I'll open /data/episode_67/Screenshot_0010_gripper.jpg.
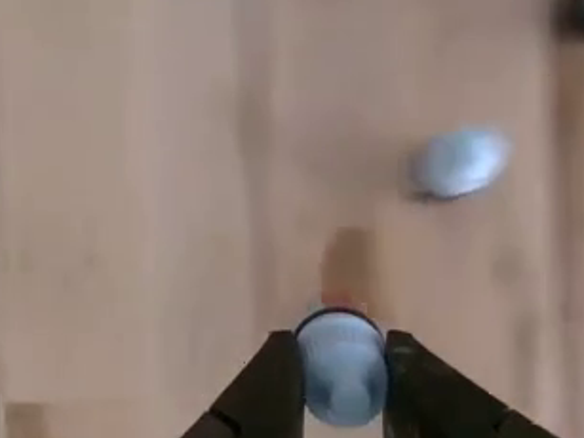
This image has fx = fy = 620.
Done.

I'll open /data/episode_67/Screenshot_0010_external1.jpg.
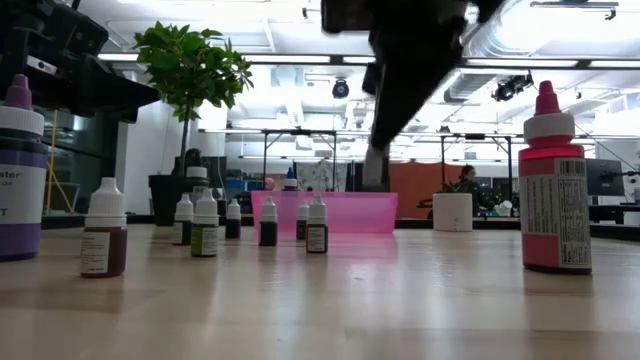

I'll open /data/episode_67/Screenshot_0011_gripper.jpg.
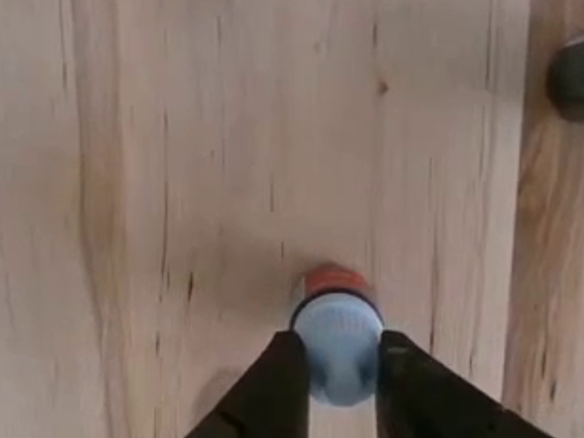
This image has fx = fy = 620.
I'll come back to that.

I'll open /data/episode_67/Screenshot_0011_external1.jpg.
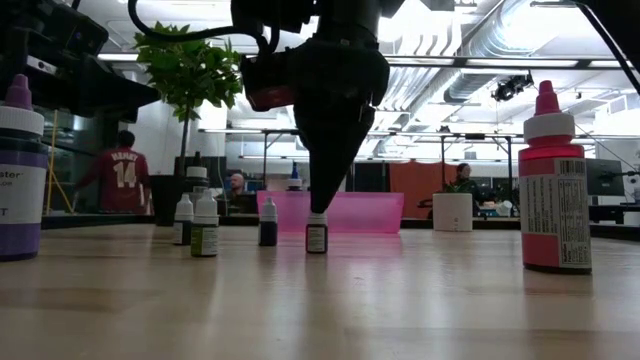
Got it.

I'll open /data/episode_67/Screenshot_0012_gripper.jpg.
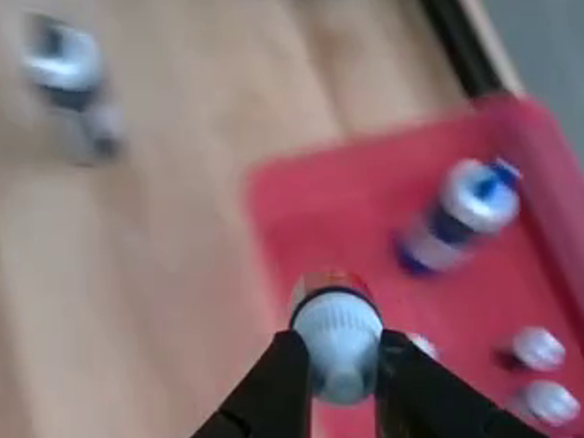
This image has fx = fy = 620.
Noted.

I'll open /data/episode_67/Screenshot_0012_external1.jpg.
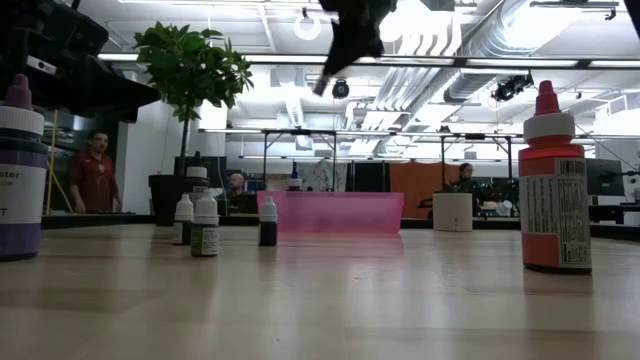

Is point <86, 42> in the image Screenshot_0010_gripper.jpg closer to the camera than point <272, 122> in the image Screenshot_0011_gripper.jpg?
no
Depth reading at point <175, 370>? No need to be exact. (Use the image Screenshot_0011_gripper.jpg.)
6 in
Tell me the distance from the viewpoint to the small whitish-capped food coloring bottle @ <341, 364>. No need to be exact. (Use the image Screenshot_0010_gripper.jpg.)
4 in
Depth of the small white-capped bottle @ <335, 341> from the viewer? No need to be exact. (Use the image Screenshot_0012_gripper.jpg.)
4 in
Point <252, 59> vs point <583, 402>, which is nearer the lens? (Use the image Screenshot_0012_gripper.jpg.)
point <583, 402>
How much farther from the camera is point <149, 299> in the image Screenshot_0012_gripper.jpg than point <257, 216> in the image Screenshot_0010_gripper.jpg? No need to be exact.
6 in
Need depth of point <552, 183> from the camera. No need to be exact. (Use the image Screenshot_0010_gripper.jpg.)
8 in
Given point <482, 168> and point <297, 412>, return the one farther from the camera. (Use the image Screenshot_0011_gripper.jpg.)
point <482, 168>
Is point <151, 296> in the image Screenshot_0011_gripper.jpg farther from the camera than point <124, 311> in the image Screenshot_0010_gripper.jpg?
no
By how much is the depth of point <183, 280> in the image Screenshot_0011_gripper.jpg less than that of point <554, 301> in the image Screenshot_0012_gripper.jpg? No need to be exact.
9 in
